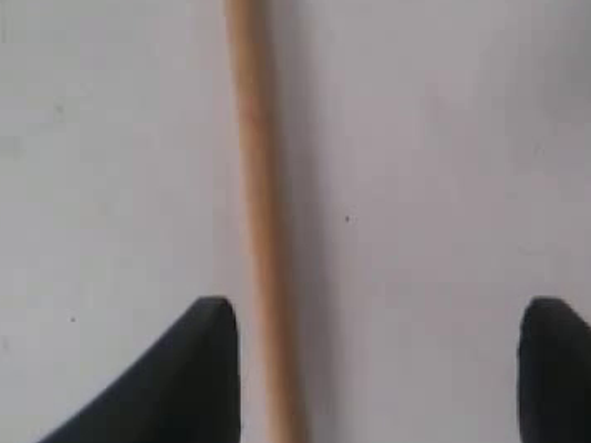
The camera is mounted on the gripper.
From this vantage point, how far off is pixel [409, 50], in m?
around 0.161 m
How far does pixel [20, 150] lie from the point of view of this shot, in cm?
around 16.7 cm
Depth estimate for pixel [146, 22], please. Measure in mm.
around 164 mm
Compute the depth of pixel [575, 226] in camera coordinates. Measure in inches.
around 6.3 in
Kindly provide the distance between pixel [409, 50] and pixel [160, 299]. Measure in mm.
around 70 mm
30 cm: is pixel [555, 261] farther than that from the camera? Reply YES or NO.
NO
